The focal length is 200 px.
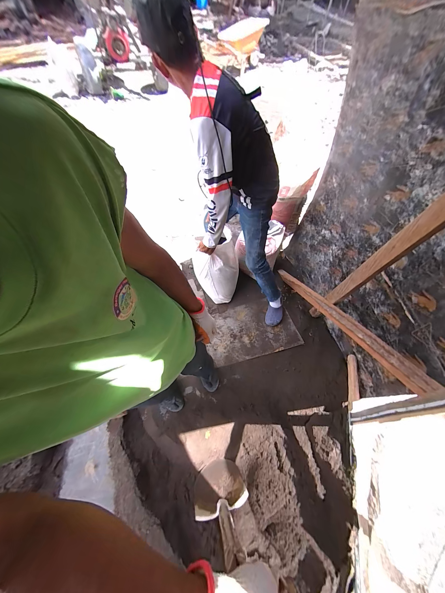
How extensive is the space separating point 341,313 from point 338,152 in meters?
0.837

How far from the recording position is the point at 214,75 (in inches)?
25.48

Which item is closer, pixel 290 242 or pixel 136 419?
pixel 136 419

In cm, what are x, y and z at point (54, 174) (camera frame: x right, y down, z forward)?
(-13.4, -9.7, 15.9)

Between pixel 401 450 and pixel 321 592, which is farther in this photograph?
pixel 401 450

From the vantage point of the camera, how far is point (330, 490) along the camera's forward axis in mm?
863

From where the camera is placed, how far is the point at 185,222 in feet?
6.864

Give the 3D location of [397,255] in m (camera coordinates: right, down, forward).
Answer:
(0.587, -0.137, 0.669)

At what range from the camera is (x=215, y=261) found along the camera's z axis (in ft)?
3.930

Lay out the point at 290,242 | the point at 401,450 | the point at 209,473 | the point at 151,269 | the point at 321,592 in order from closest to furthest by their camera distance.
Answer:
1. the point at 151,269
2. the point at 321,592
3. the point at 209,473
4. the point at 401,450
5. the point at 290,242

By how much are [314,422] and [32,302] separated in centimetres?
133.8

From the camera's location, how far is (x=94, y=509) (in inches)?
9.38

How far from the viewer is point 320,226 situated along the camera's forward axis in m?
1.334

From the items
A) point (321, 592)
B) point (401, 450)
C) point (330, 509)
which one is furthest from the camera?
point (401, 450)

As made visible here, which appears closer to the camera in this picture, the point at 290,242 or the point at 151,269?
the point at 151,269

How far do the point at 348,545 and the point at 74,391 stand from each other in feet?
3.657

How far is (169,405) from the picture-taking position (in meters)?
1.159

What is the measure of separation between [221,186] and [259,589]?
96.3 cm

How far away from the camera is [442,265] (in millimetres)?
672

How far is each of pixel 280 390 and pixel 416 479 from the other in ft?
2.627

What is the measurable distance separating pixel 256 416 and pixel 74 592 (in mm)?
1100

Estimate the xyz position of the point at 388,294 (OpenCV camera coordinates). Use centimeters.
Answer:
(74.1, -0.9, 89.2)

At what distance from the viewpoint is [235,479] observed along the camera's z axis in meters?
0.927
